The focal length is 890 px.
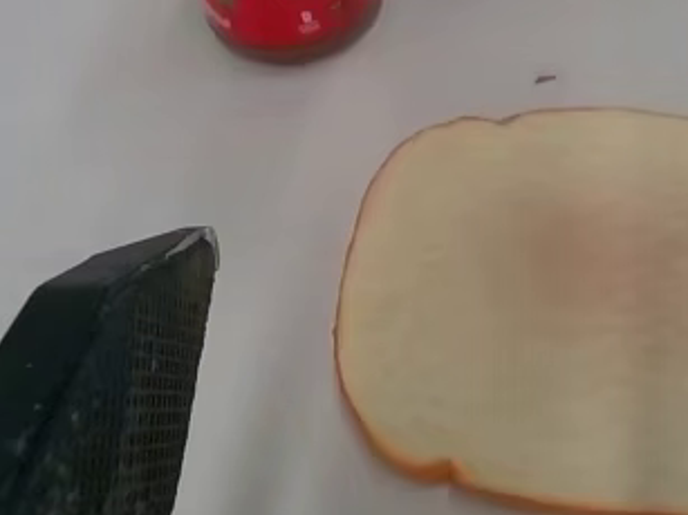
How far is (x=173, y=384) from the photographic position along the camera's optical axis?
3.51 inches

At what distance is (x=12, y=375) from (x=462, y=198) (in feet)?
0.574

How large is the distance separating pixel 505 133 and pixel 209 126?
10.3 cm

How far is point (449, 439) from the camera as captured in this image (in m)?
0.204

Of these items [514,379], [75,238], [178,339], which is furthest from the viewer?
[75,238]

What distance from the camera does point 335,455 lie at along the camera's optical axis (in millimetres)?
223

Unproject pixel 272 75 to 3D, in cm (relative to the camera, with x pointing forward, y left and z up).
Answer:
(29.6, 2.3, 6.1)

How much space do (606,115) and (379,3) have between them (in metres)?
0.086

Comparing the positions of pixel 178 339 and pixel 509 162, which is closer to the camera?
pixel 178 339

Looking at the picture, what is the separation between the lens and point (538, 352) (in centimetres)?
20.8

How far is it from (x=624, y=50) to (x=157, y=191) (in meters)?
0.152

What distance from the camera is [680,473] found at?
0.618 ft

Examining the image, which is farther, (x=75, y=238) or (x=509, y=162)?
(x=75, y=238)

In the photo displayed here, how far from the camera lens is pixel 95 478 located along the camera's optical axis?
71 millimetres

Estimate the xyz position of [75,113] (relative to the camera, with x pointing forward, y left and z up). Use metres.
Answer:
(0.309, 0.090, 0.050)

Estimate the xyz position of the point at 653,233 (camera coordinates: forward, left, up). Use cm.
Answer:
(21.4, -7.7, 0.6)

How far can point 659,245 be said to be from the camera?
21.3 cm

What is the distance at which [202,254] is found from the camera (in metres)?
0.101

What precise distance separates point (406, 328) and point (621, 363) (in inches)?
2.07

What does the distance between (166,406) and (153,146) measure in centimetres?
21.7

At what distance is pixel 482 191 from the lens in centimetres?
23.2

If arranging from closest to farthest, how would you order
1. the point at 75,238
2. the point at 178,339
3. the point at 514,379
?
1. the point at 178,339
2. the point at 514,379
3. the point at 75,238
